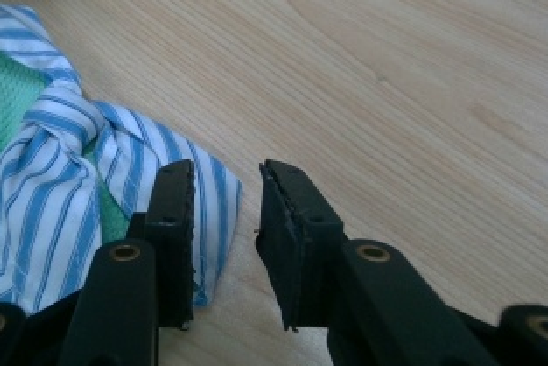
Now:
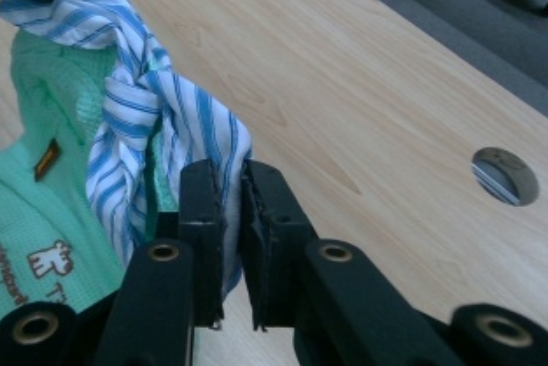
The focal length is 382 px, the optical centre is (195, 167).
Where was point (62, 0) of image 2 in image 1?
moved
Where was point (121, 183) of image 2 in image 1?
moved
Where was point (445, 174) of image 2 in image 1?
out of view
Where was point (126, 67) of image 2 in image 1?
moved
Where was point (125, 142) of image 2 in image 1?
moved
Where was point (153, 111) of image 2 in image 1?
moved
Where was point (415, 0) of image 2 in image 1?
out of view
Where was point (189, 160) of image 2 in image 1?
moved
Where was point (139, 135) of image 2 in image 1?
moved
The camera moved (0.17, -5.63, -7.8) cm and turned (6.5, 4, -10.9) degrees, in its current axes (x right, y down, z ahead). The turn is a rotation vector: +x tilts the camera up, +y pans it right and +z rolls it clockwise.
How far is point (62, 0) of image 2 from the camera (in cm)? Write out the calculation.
Same point in image 1: it moved, so can't triangulate
Depth by eye ≈ 13.1 cm
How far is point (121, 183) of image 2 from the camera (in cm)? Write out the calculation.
Same point in image 1: it moved, so can't triangulate
Depth by eye ≈ 10.3 cm
